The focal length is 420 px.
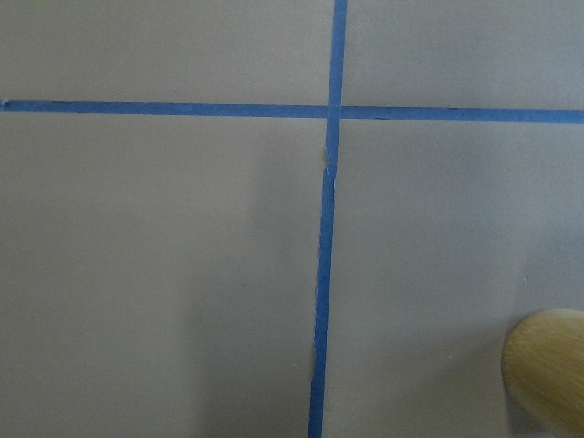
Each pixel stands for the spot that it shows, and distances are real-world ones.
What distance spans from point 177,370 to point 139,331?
0.043 metres

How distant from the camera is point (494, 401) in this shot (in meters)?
0.303

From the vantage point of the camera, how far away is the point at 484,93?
0.319 meters

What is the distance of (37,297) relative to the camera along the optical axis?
35.0 cm

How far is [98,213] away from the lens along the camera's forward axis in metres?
0.349

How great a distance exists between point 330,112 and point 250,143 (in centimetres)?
6.8

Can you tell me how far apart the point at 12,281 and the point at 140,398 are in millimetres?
148

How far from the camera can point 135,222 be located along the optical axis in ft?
1.130

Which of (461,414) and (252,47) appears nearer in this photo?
(461,414)

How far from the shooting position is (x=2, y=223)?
0.359m

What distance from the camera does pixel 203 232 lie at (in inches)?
13.27

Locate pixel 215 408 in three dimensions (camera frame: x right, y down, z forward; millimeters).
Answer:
(-60, 147, 326)

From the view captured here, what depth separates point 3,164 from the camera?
14.27 inches

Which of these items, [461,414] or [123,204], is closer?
[461,414]

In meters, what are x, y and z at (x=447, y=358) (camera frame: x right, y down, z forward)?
(0.113, 0.103, 0.309)

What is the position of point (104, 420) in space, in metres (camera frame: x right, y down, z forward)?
(-0.150, 0.162, 0.335)

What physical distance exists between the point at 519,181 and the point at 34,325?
0.401 m

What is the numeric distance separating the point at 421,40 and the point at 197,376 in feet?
1.030

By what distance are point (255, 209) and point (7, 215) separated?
8.44 inches

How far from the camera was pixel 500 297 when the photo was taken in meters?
0.308

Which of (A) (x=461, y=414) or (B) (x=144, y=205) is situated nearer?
(A) (x=461, y=414)
